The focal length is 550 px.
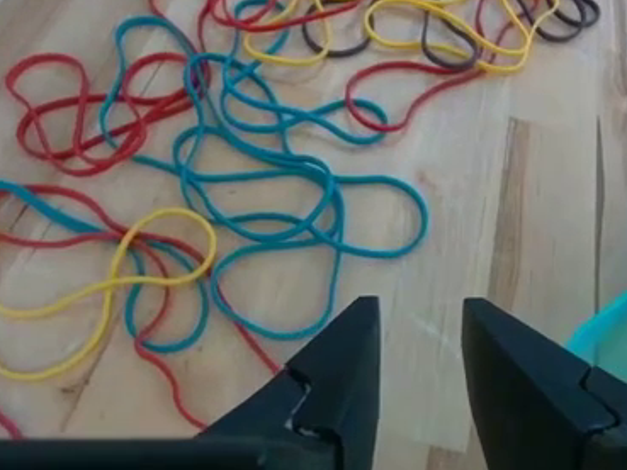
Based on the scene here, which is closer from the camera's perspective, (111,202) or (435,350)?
(435,350)

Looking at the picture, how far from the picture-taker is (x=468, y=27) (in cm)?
27.3

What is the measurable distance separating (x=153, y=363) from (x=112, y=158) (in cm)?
8.6

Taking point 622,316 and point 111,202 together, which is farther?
point 111,202

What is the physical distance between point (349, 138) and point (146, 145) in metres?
0.09

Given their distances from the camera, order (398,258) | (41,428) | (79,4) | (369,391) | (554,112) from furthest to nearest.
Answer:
(79,4)
(554,112)
(398,258)
(41,428)
(369,391)

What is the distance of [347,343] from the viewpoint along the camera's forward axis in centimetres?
8.2

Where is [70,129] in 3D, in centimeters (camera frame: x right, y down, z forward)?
(-10.1, -4.4, 24.7)

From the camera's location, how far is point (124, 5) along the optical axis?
0.28m

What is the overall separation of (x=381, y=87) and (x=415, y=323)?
0.384 feet

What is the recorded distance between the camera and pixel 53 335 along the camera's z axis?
20.4cm

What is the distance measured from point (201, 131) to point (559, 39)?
0.19 m

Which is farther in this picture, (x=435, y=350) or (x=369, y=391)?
(x=435, y=350)

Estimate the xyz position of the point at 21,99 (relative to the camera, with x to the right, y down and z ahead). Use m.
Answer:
(-0.124, -0.058, 0.252)

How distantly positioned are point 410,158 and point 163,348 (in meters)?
0.13

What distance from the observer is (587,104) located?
0.26 metres

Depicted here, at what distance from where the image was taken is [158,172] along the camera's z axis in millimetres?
237

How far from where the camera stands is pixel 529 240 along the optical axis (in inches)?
8.76

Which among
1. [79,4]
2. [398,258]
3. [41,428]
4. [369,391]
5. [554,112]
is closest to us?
[369,391]

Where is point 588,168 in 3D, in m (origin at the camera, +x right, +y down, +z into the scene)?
(0.126, -0.030, 0.240)

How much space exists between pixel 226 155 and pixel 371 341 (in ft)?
0.56

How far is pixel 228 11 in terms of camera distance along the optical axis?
0.28 m

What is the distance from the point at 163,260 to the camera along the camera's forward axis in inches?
8.56
